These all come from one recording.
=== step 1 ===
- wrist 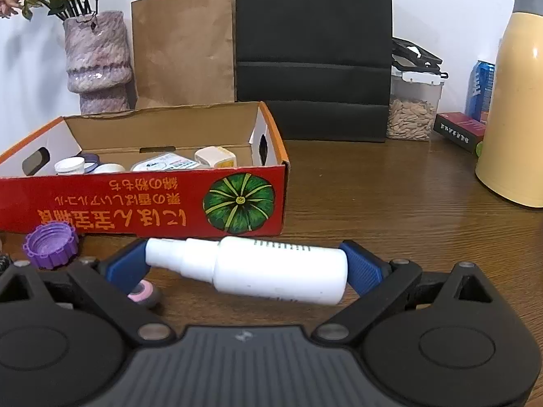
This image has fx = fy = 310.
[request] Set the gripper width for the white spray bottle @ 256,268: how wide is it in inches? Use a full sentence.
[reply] From the image, the width of the white spray bottle @ 256,268 is estimated at 1.0 inches.
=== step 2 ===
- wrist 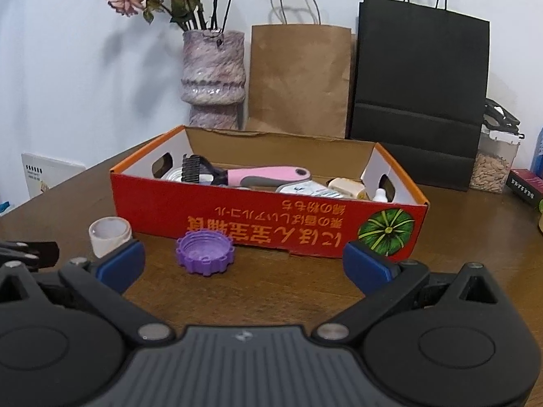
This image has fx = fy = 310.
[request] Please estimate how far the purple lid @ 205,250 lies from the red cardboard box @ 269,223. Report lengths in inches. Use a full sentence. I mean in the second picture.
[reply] The segment joining the purple lid @ 205,250 and the red cardboard box @ 269,223 has a length of 2.6 inches.
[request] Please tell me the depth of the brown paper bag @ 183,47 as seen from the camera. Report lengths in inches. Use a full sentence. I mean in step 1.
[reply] Looking through the camera, the brown paper bag @ 183,47 is about 19.8 inches away.
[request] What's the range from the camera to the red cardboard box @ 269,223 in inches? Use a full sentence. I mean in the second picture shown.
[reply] The red cardboard box @ 269,223 has a depth from the camera of 11.3 inches.
